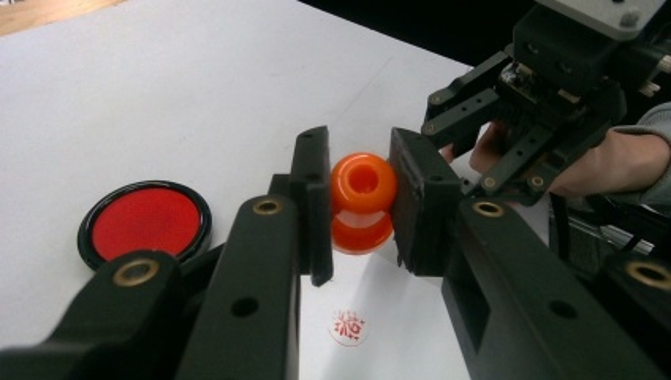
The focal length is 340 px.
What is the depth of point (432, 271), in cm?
8.7
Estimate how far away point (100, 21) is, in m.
0.352
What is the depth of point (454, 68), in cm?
44.7
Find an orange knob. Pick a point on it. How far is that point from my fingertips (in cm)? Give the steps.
Where the fingertips would meet: at (350, 175), depth ~ 10.8 cm
Orange knob: at (361, 174), depth ~ 10.1 cm
Ahead = object depth - fingertip depth = 10.1 - 10.8 = -0.7 cm
Right of the fingertips ~ 0.3 cm
Down from the fingertips ~ 0.0 cm
Total distance = sqrt(ahead**2 + right**2 + down**2) = sqrt((-0.7)**2 + 0.3**2 + 0.0**2) = 0.8 cm
